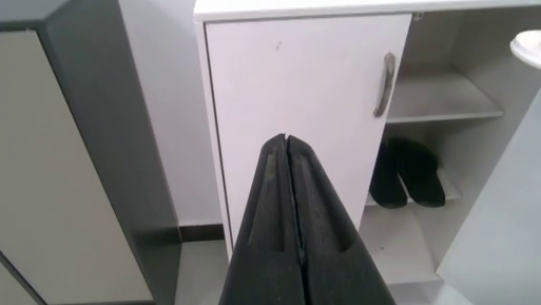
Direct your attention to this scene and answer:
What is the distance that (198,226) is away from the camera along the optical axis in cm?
104.9

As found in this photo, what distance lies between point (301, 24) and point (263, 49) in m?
0.051

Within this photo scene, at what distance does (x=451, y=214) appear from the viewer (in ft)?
2.557

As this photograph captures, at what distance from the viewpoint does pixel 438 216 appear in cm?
84.0

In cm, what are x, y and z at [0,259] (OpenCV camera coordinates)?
(-51.4, 20.3, 64.3)

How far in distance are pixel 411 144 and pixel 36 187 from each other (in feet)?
2.521

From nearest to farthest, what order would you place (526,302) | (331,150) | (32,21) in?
(32,21)
(331,150)
(526,302)

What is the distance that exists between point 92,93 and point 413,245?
81.6cm

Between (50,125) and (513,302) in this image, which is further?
(513,302)

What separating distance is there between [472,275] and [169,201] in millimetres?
745

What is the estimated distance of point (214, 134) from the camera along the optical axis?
0.487 meters

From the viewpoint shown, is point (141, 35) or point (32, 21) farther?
point (141, 35)

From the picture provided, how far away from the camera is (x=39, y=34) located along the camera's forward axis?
385 millimetres

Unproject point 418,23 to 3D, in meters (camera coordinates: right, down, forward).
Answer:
(0.295, -0.259, 0.721)

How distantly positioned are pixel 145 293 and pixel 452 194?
702 millimetres

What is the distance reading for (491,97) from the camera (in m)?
0.646

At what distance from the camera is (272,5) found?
1.306ft

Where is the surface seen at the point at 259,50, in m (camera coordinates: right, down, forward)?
(-0.014, -0.122, 0.419)

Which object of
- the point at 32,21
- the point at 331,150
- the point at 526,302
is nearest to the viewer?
the point at 32,21

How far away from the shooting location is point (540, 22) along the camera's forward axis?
0.527 meters

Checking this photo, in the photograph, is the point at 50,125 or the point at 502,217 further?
the point at 502,217

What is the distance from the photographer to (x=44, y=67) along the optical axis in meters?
0.405

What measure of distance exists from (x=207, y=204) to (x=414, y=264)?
1.866ft
